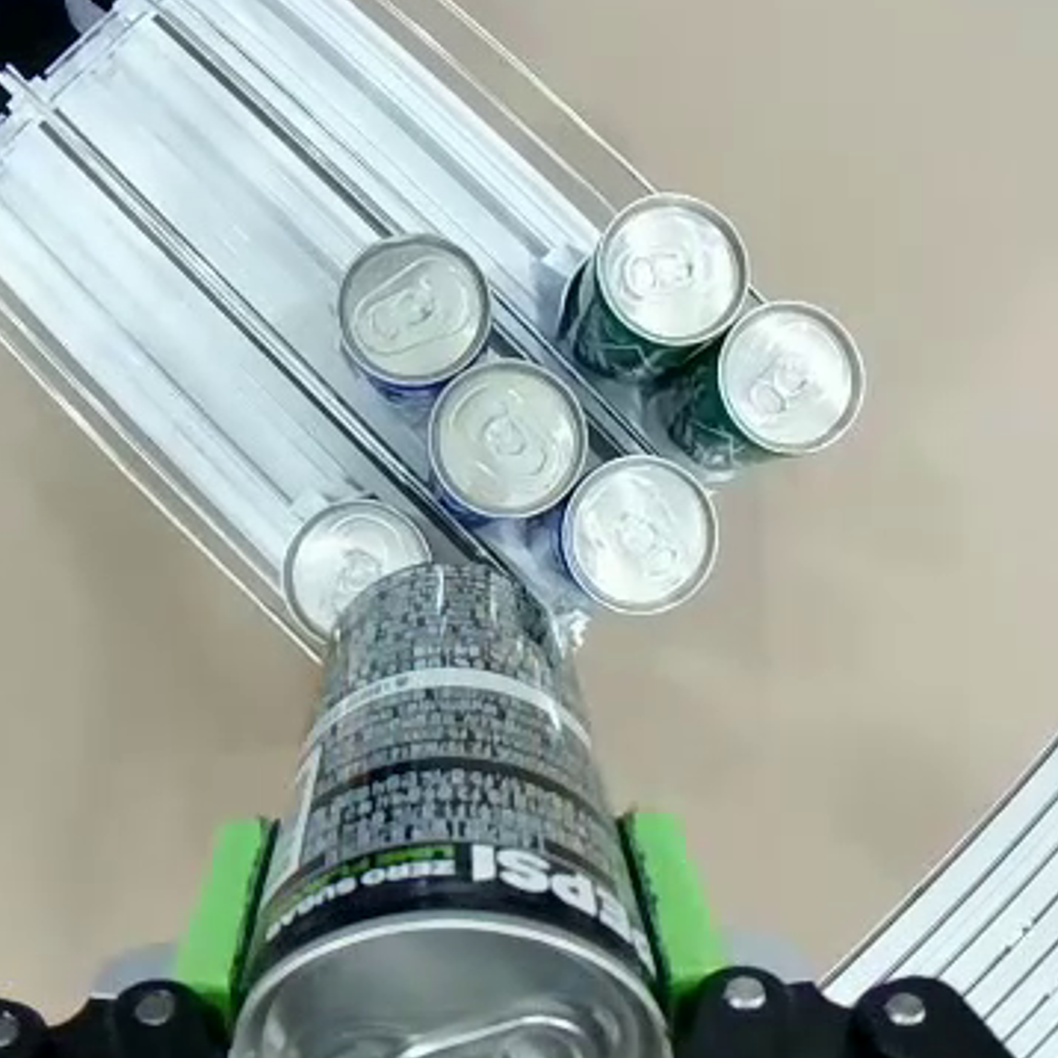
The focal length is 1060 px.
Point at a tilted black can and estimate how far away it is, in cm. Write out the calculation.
Location: (441, 740)
Edge pixels: (267, 880), (633, 880)
Apparent size = 633 - 267 = 366 px
Physical size ~ 4.3 cm
Depth = focal length * physical size / apparent size = 1060 * 4.3 / 366 = 12.5 cm
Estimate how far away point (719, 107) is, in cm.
48.2
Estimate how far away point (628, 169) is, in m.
0.48
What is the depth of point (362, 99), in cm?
47.7
